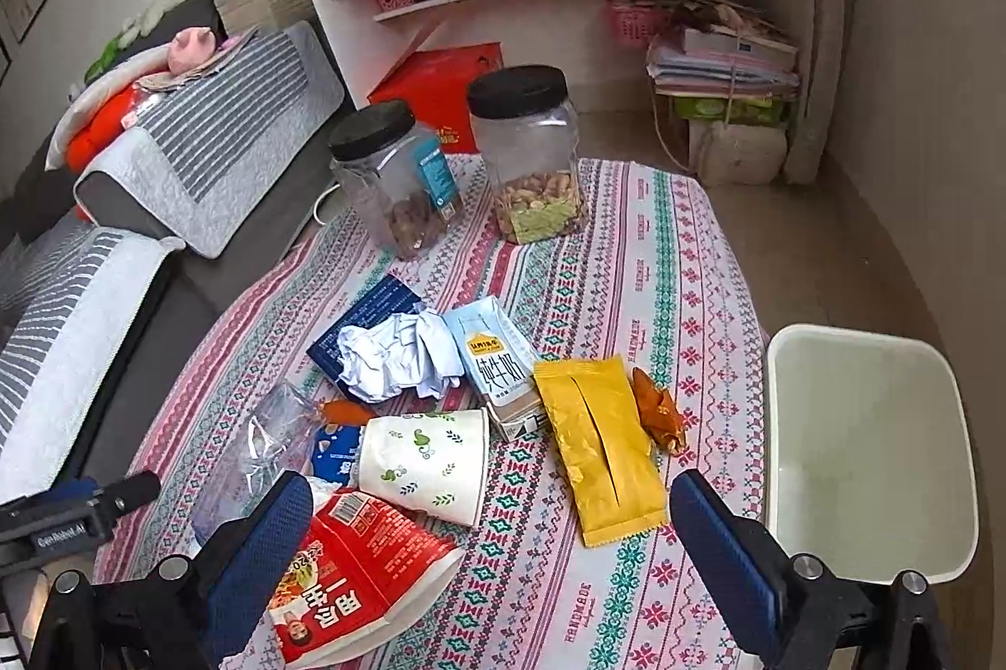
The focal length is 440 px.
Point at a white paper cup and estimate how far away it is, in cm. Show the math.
Pixel: (428, 459)
Edge pixels: (359, 446), (487, 470)
Apparent size = √((487 - 359)² + (470 - 446)²) = 130 px
Real size ≈ 8.3 cm
Distance = focal length × real size / apparent size = 440 × 8.3 / 130 = 28.1 cm
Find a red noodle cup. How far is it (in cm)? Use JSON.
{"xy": [350, 580], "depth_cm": 25.2}
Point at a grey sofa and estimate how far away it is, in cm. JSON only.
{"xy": [136, 210], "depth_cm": 55.6}
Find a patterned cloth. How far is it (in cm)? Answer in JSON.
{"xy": [665, 287], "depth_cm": 37.2}
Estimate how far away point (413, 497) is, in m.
0.27
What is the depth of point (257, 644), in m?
0.26
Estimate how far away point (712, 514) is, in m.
0.08
